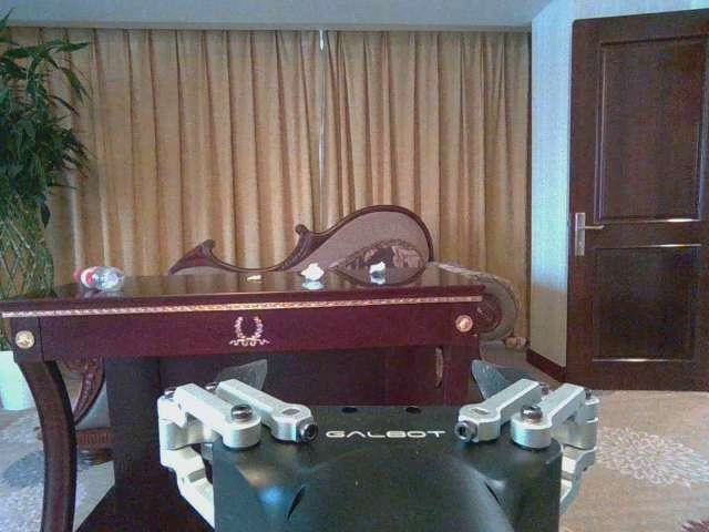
**How far does the camera sit from the point at (338, 59) (feet)? Use a full sentence.**
The point at (338, 59) lies at roughly 10.2 ft from the camera.

**Seen from the camera, which is farther off, the point at (23, 282) or the point at (296, 112)? Use a full sentence.**
Of the point at (23, 282) and the point at (296, 112), the camera is farther from the point at (296, 112).

**I want to know how far the point at (154, 227) is from the camera. (in feet) Use a full sentence.**
The camera sees the point at (154, 227) at a depth of 10.1 ft.

